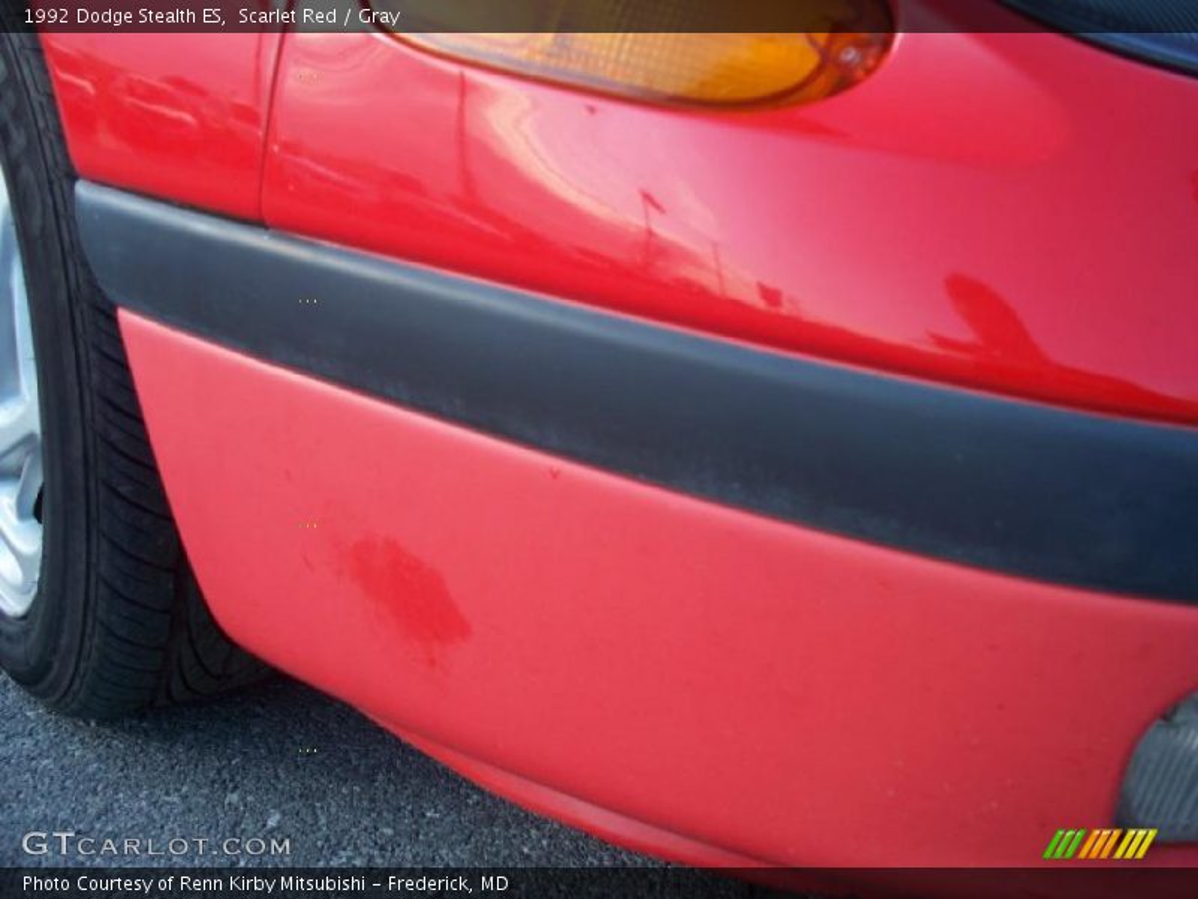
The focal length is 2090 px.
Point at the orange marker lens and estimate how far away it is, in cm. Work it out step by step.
Pixel: (682, 63)
Edge pixels: (403, 36), (870, 68)
Apparent span = √((870 − 403)² + (68 − 36)²) = 468 px
True span ≈ 22.0 cm
Depth = focal length × true span / apparent span = 2090 × 22.0 / 468 = 98.2 cm
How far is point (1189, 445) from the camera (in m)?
0.95
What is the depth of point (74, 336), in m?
1.26
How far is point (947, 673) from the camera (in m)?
0.99
